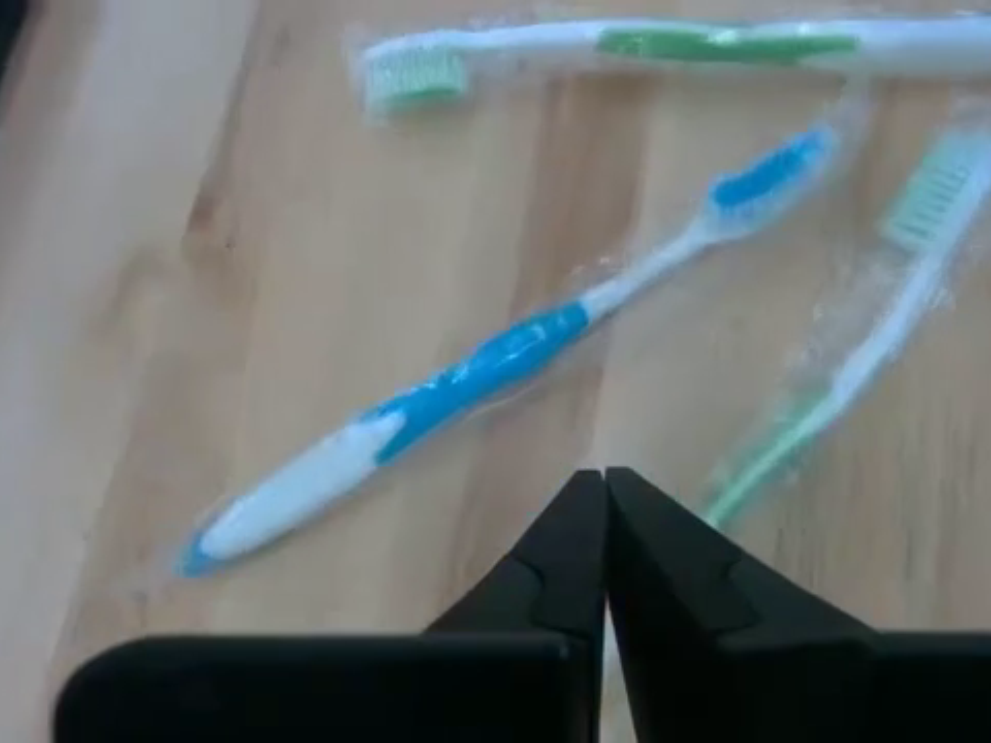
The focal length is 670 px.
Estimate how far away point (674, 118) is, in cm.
17.1
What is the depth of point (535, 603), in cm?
6.3
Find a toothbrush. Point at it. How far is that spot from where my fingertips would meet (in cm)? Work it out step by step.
Where the fingertips would meet: at (609, 494), depth ≈ 11.0 cm
Toothbrush: at (756, 195), depth ≈ 16.1 cm
Forward = object depth - fingertip depth = 16.1 - 11.0 = 5.1 cm
Right of the fingertips ≈ 4.0 cm
Down from the fingertips ≈ -6.3 cm
Distance = √(forward² + right² + down²) = √(5.1² + 4.0² + (-6.3)²) = 9.0 cm
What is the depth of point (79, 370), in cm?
19.4
